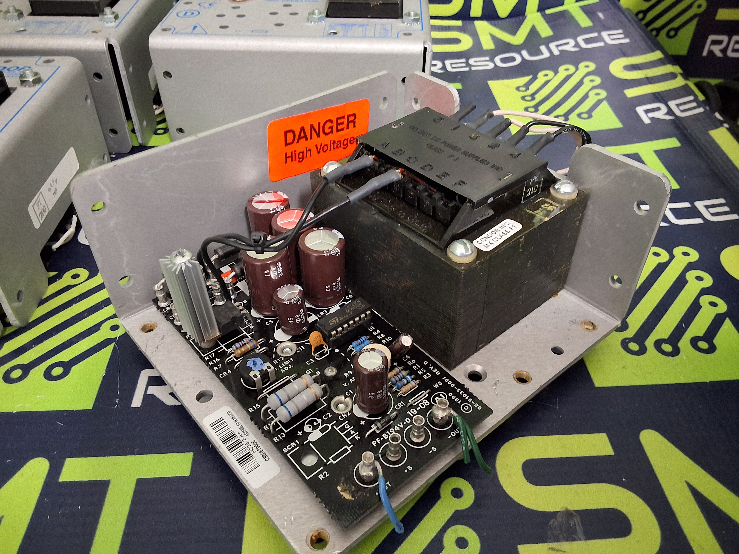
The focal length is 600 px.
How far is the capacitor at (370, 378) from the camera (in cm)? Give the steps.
Endpoints: (369, 350), (373, 414)
Real size ≈ 1.9 cm
Apparent size = √((373 - 369)² + (414 - 350)²) = 64 px
Depth = focal length × real size / apparent size = 600 × 1.9 / 64 = 17.8 cm
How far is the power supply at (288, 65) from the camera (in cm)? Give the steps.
Endpoints: (156, 76), (427, 9)
Real size ≈ 17.1 cm
Apparent size = √((427 - 156)² + (76 - 9)²) = 279 px
Depth = focal length × real size / apparent size = 600 × 17.1 / 279 = 36.8 cm
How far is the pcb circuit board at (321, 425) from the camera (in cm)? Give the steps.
Endpoints: (180, 329), (347, 527)
Real size ≈ 9.0 cm
Apparent size = √((347 - 180)² + (527 - 329)²) = 259 px
Depth = focal length × real size / apparent size = 600 × 9.0 / 259 = 20.8 cm
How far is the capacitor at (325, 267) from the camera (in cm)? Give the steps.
Endpoints: (321, 228), (323, 307)
Real size ≈ 2.9 cm
Apparent size = √((323 - 321)² + (307 - 228)²) = 79 px
Depth = focal length × real size / apparent size = 600 × 2.9 / 79 = 22.0 cm
